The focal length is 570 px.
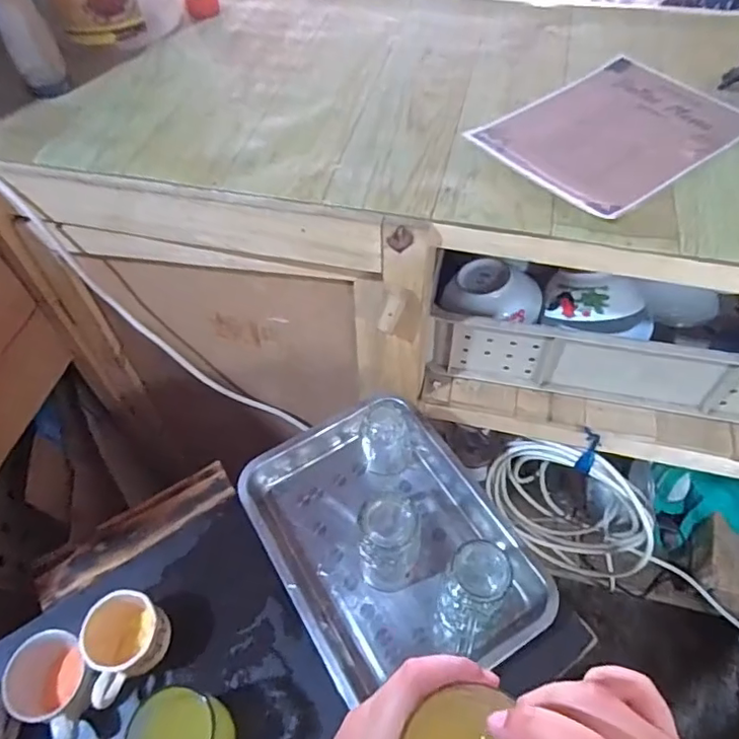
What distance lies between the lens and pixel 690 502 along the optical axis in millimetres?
1215

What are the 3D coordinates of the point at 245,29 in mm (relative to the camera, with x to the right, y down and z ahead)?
(-194, -532, 880)

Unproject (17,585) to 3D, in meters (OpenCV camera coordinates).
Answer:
(-0.541, 0.332, 0.864)

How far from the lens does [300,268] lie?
2.357ft

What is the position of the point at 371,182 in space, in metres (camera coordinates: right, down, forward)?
(0.002, -0.211, 0.639)

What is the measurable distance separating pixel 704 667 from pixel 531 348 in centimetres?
91.0

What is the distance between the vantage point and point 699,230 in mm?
580

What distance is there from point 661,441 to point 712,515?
533 mm

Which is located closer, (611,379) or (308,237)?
(308,237)

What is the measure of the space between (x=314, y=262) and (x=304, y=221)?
0.206 feet

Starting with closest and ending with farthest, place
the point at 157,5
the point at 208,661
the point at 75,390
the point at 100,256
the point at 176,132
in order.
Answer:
the point at 208,661, the point at 176,132, the point at 100,256, the point at 157,5, the point at 75,390

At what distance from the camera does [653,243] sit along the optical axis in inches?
22.80

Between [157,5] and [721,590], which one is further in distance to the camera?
[721,590]

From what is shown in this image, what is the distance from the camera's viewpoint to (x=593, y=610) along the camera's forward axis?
126.8cm

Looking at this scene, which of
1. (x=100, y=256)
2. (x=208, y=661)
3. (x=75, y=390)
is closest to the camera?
(x=208, y=661)

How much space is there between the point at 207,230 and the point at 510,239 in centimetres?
36.0

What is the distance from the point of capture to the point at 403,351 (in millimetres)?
770

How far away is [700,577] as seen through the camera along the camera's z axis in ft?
3.698

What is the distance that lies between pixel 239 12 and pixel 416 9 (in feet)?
0.933

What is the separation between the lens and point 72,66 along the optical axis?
2.759ft

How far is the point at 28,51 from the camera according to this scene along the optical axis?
707mm

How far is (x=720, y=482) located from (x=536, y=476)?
1.567 ft

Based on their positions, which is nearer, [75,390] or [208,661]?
[208,661]
